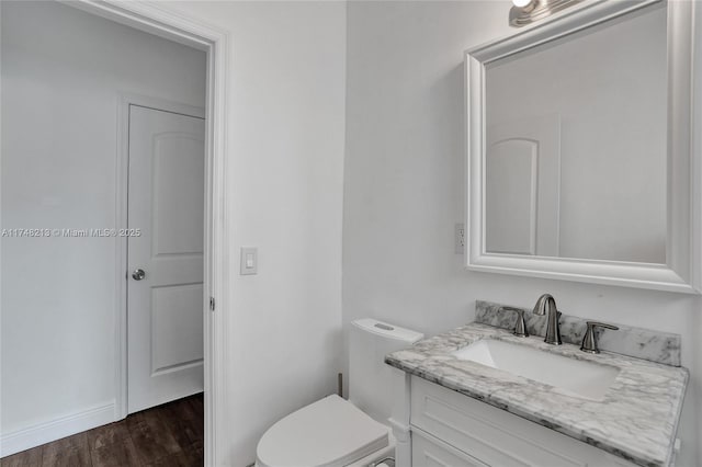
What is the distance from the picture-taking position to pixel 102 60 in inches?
82.3

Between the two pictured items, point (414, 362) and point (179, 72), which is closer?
point (414, 362)

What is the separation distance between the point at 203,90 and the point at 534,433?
2.67m

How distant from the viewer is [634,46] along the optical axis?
0.95 m

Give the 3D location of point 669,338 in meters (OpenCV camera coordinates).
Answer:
(0.80, 0.26, 0.89)

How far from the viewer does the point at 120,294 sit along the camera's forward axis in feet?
7.07

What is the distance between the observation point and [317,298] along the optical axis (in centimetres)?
179

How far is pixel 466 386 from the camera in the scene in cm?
77

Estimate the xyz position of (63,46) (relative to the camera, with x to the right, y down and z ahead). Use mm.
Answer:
(-1618, -1051, 1976)

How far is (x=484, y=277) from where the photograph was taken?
1261 mm

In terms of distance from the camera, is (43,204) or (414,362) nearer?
(414,362)

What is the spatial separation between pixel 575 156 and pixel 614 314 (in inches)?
18.4

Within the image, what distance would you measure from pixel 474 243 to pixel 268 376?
1.08m

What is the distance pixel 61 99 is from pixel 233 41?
4.05 feet

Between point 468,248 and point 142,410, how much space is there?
2.29 m

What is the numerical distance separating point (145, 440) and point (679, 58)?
2.75m

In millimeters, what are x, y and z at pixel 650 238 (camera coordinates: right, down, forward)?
(780, 13, 914)

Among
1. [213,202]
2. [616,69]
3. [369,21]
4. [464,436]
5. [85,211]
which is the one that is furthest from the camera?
[85,211]

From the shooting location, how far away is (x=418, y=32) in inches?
58.6

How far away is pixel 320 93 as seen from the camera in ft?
5.81

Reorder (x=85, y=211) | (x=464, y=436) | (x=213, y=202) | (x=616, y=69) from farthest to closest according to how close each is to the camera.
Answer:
(x=85, y=211), (x=213, y=202), (x=616, y=69), (x=464, y=436)

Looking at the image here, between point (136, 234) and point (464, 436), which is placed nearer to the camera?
point (464, 436)

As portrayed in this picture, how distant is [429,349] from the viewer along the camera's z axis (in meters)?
1.01
